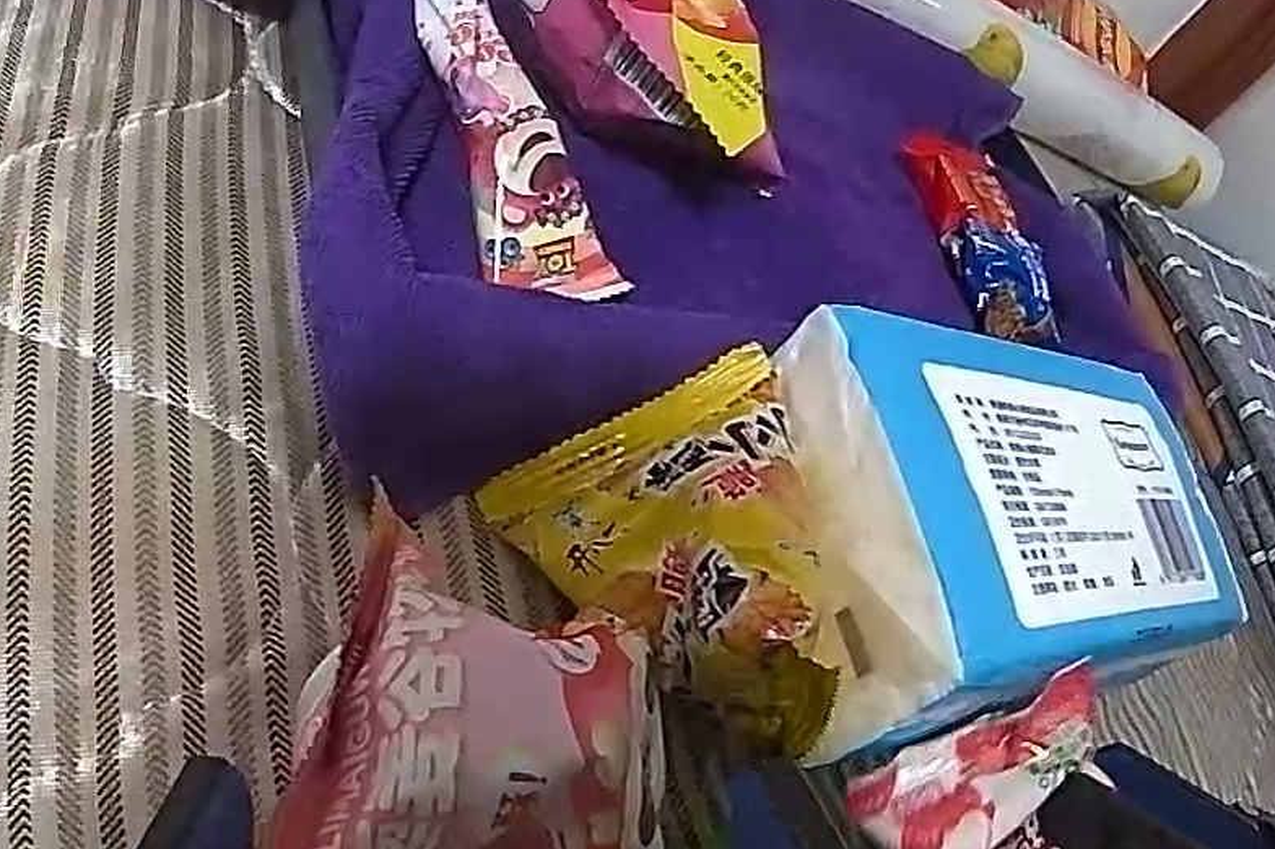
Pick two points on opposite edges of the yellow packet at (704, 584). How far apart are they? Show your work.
Actual size ≈ 8.0 cm
Endpoints: (614, 417), (796, 753)
Size in the image = √((796 - 614)² + (753 - 417)²) = 382 px
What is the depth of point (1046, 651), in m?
0.183
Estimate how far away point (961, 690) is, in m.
0.175
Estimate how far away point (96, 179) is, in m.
0.214
